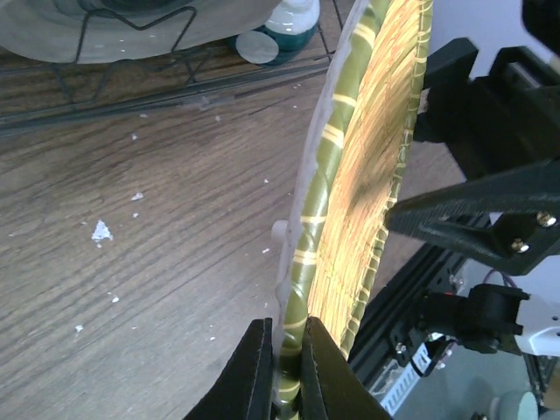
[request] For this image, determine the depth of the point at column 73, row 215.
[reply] 10.8 inches
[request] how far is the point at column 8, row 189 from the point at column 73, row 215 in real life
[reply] 1.8 inches
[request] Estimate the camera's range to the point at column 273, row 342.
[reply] 3.1 inches
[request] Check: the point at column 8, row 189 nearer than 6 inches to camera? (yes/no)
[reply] no
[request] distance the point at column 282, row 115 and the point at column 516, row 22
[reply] 17.8 inches
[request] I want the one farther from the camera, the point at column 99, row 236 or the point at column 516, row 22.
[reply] the point at column 516, row 22
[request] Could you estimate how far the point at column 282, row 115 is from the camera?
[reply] 16.1 inches
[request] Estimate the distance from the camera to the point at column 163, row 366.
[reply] 12.2 inches
